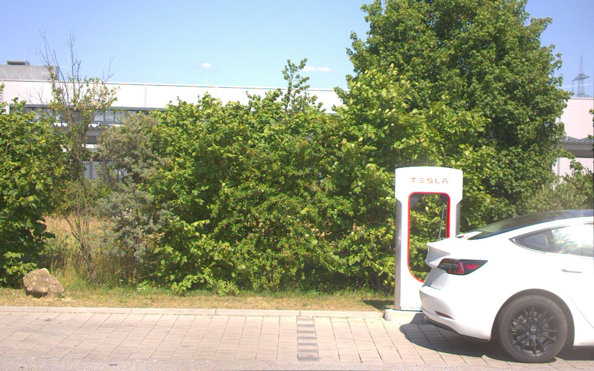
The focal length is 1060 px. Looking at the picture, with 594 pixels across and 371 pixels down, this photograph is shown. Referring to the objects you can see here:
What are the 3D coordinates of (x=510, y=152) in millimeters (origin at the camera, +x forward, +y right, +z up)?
(17359, 3519, 483)

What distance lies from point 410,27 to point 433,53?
696 mm

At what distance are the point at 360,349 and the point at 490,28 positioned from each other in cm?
783

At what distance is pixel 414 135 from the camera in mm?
14501

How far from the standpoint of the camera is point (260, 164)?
1480 cm

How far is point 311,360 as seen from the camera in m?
10.0

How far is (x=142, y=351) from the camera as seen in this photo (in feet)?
34.1

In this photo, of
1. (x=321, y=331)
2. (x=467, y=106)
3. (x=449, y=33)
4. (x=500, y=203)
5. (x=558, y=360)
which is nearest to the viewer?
(x=558, y=360)

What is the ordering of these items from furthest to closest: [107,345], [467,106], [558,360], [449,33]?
[449,33], [467,106], [107,345], [558,360]

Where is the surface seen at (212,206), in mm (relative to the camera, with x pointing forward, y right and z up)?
(14823, -1162, -350)

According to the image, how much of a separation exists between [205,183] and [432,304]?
5.34m

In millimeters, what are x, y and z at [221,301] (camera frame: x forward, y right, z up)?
(13990, -966, -1571)

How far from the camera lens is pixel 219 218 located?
15447 millimetres

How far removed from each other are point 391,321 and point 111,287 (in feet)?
14.5

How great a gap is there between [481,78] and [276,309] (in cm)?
602

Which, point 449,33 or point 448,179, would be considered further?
point 449,33

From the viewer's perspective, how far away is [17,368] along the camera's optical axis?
30.2 feet

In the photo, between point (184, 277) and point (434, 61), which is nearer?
point (184, 277)

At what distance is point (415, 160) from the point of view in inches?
581

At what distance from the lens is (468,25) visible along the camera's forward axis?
17461mm

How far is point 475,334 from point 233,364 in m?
2.34

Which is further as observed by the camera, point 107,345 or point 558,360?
point 107,345

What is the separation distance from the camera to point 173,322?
1216cm
